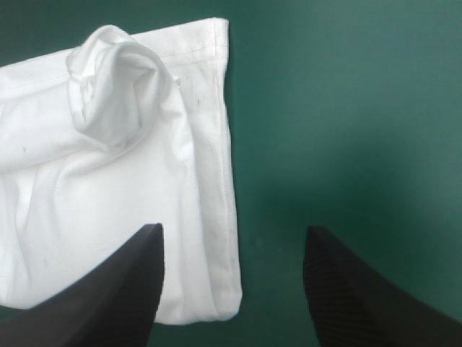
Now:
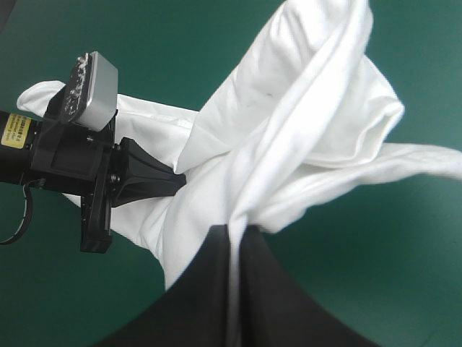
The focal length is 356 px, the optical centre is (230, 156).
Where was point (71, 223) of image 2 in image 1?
out of view
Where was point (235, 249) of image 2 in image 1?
moved
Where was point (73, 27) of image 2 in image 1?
out of view
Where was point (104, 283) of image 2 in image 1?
out of view
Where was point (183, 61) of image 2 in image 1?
out of view
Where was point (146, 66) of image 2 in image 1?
out of view
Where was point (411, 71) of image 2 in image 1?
out of view
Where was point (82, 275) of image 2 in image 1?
out of view
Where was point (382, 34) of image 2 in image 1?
out of view
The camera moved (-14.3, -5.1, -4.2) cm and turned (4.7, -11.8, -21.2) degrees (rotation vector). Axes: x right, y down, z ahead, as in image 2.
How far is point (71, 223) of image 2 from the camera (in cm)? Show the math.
Same point in image 1: out of view, so can't triangulate
Estimated depth: about 47.6 cm
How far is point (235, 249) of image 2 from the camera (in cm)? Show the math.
Same point in image 1: it moved, so can't triangulate
Estimated depth: about 10.4 cm
